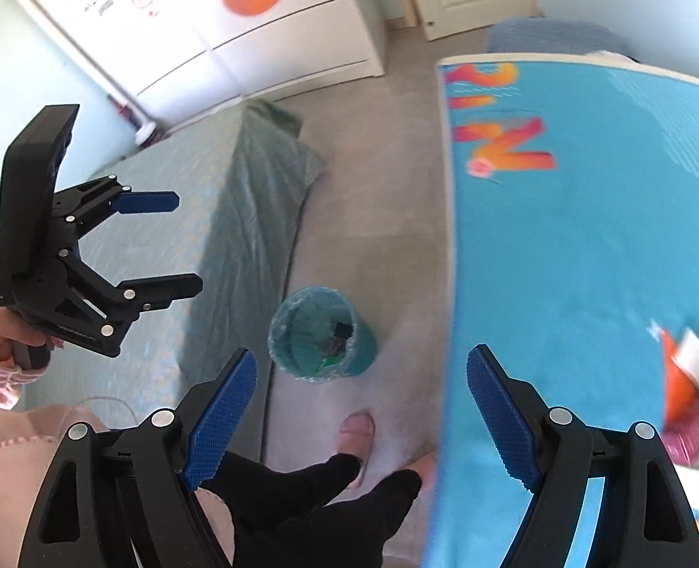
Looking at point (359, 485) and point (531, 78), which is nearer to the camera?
point (531, 78)

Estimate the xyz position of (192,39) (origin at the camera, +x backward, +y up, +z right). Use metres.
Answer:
(-1.245, 1.312, -0.879)

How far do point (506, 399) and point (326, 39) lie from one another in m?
1.724

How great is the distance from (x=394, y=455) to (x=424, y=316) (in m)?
0.436

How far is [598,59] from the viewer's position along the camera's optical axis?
0.235m

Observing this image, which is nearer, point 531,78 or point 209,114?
point 531,78

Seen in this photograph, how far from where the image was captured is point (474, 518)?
0.163 meters

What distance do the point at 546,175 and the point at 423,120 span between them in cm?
120.4

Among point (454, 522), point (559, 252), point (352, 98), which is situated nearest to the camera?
point (454, 522)

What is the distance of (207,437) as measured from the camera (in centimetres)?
7.5

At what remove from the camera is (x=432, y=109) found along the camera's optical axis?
1.252m

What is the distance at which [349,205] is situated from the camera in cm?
121.7

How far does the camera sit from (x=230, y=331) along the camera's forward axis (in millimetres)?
891

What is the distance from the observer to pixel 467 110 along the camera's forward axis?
0.270 metres

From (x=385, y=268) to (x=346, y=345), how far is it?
0.950 feet

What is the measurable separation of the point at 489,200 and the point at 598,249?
0.316 feet

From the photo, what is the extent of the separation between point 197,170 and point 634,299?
1.080 metres

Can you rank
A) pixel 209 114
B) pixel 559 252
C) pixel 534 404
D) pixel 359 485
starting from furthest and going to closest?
pixel 209 114 → pixel 359 485 → pixel 559 252 → pixel 534 404

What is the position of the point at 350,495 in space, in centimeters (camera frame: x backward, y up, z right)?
(-86.5, -66.1, -0.2)

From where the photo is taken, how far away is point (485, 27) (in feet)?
4.452

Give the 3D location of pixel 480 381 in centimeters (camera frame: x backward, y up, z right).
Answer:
(-10.0, -3.3, 4.4)

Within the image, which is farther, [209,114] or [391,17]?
[209,114]

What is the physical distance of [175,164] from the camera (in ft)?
3.243
